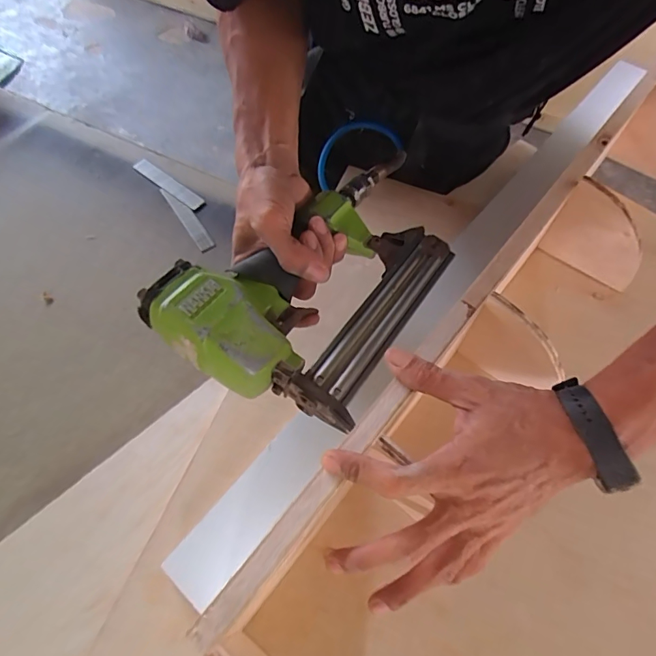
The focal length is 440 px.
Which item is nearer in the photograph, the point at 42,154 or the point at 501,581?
the point at 501,581

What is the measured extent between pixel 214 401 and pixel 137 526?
0.379 ft

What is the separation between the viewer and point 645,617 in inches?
12.72

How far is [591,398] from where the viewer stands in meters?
0.264

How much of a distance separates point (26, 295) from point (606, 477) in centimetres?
54.1

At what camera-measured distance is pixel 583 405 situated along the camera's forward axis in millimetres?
264

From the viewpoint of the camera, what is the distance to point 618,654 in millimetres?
313

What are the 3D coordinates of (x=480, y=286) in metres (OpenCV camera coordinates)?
(0.127, -0.034, 0.364)

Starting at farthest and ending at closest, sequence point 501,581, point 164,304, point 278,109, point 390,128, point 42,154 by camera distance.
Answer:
1. point 42,154
2. point 390,128
3. point 278,109
4. point 501,581
5. point 164,304

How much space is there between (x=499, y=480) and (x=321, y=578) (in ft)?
0.518

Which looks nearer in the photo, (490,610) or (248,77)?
(490,610)

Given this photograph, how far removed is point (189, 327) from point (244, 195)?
127mm

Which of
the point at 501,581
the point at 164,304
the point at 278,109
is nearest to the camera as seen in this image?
the point at 164,304

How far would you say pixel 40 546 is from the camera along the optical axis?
33.8 cm

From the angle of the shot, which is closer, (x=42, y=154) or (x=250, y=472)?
(x=250, y=472)

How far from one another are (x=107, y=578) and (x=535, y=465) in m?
0.314

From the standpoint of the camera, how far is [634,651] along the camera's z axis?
0.313m

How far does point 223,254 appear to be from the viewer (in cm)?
51.0

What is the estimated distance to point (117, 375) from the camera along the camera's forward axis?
17.12 inches

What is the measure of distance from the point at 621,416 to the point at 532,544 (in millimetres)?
152

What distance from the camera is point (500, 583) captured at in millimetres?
332

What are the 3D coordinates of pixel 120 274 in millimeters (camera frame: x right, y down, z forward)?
(-234, -60, 494)

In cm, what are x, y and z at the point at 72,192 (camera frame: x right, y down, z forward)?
(-32.1, -17.1, 55.4)
